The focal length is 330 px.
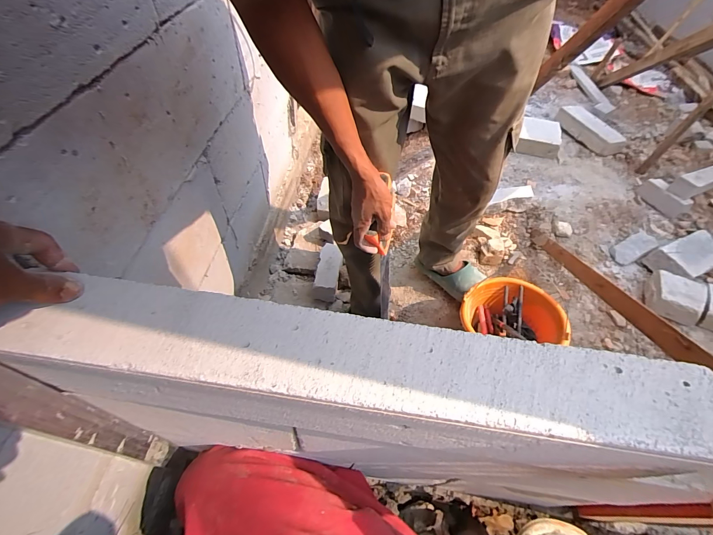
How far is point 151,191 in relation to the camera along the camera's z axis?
501 millimetres

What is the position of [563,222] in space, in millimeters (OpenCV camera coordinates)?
(783, -171, 1244)

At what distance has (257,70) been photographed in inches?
33.11

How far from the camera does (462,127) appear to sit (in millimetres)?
591

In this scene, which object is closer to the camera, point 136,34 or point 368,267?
point 136,34

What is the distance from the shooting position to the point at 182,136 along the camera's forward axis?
56.2 cm

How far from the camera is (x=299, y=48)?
16.58 inches

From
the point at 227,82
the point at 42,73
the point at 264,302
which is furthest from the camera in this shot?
the point at 227,82

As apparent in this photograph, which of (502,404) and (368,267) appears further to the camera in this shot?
(368,267)

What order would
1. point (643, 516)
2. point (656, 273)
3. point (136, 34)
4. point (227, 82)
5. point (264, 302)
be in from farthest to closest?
1. point (656, 273)
2. point (227, 82)
3. point (643, 516)
4. point (136, 34)
5. point (264, 302)

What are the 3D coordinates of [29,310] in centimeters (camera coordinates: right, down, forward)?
(-26.8, 3.5, 27.0)

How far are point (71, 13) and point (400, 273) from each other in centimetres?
100.7

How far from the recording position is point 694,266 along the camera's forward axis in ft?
3.516

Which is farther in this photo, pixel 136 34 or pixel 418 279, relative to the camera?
pixel 418 279

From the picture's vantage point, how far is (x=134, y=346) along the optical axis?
254 mm

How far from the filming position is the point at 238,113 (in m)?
0.766

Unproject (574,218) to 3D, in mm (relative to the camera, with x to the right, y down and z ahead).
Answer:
(844, -191, 1277)

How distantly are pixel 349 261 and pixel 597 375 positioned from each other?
589 millimetres

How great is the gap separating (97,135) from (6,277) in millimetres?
249

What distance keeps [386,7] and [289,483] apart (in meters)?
0.654

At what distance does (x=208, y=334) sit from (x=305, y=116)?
56.38 inches

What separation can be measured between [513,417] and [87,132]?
51.9cm

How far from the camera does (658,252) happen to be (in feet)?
3.758
